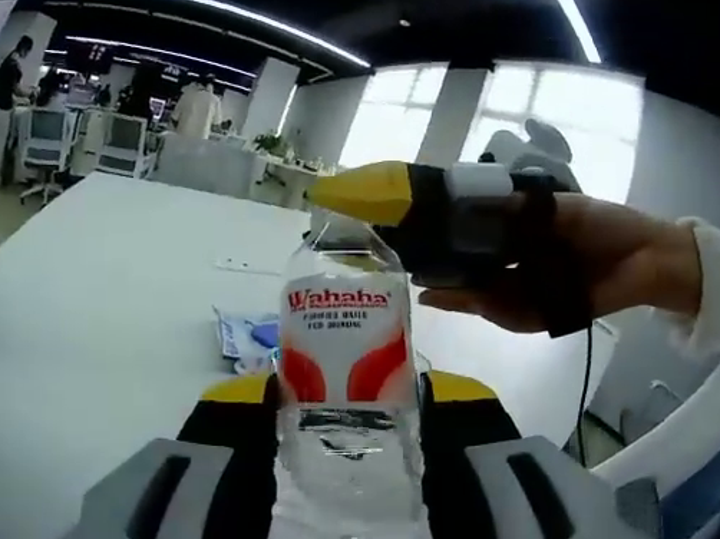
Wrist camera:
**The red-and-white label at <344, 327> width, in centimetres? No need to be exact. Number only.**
5

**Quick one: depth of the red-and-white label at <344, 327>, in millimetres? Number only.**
98

